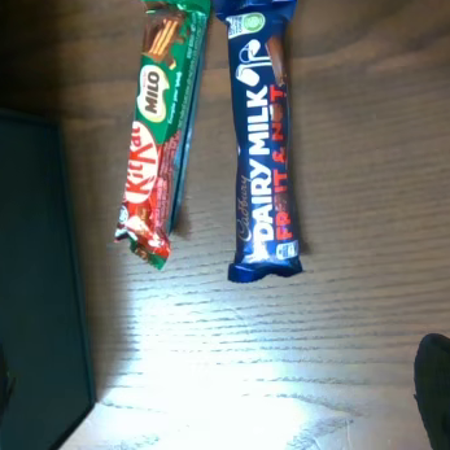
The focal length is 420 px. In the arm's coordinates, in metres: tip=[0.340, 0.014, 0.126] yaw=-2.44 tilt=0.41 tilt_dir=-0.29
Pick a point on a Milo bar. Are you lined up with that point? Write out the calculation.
Milo bar: at (177, 7)
Where the gripper would land: (262, 264)
Gap right in the image ≈ -0.044 m
Gap up in the image ≈ 0.128 m
Image right, in the arm's axes = (cos(yaw), sin(yaw)) = (cos(-2.44), sin(-2.44)) = (-0.764, -0.645)
Image up, in the arm's axes = (-sin(yaw), cos(yaw)) = (0.645, -0.764)
Move = gap right × image right + gap up × image up = -0.044 × (-0.764, -0.645) + 0.128 × (0.645, -0.764) = (0.116, -0.069) m
Target = tip + move = (0.340, 0.014) + (0.116, -0.069) = (0.456, -0.055) m
Length of the move = √(0.116² + (-0.069)²) = 0.135 m
Lined up (within 0.02 m)? 0.135 ≥ 0.02, so no
